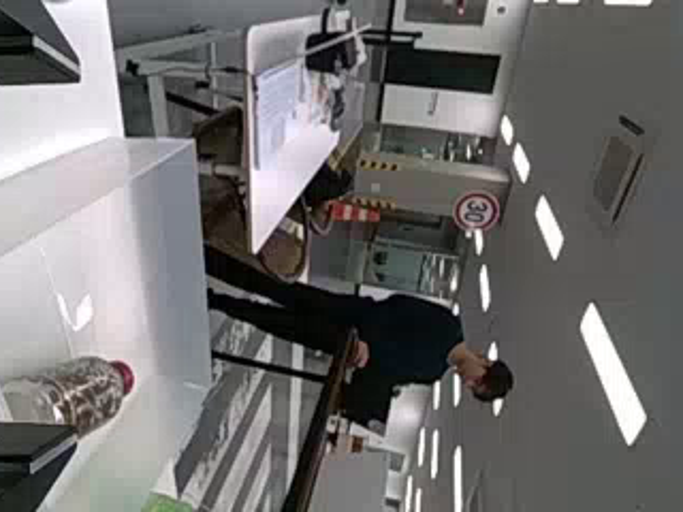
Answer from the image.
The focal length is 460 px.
Query: Report the depth value at the bottle seen at (71, 395). Round it.
Result: 37cm
Query: What's the depth to point (319, 186)? Round it.
Result: 208cm
Query: When you look at this picture and think about how far things are from the camera, which would you say is nearer, point (69, 205) or point (171, 278)?
Result: point (69, 205)
Query: Does the gap between the lens and point (660, 218) exceed 680cm?
Result: no
Query: Less than 100cm between the lens and point (681, 342)?
Result: no
Query: Point (581, 451) is how far from the camera? Round it.
Result: 372cm
Query: I'd like the distance from the camera to point (643, 116). Round it.
Result: 359cm
Query: How far does the bottle seen at (71, 395) sit from point (171, 278)? Round it.
Result: 18cm
